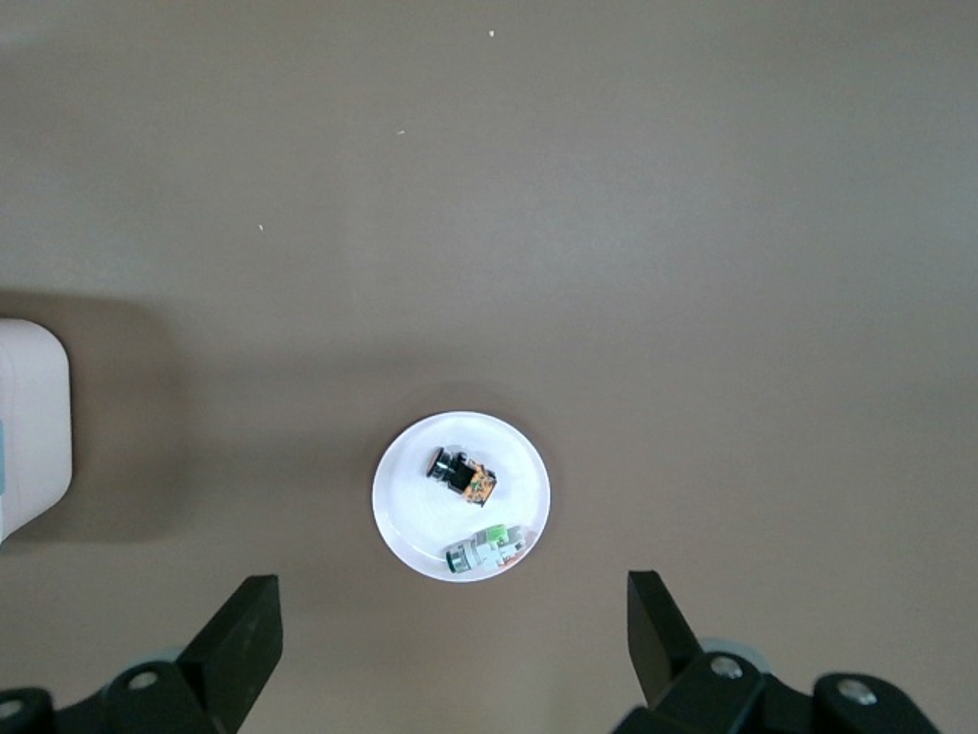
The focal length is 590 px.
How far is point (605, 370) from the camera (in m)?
0.621
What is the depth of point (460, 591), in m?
0.649
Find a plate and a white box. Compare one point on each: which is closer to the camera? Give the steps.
Plate: pixel (422, 519), depth ~ 63.0 cm
White box: pixel (35, 396), depth ~ 53.1 cm
Compare the depths: 53.1 < 63.0
Closer: white box
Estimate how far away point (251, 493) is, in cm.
62.4
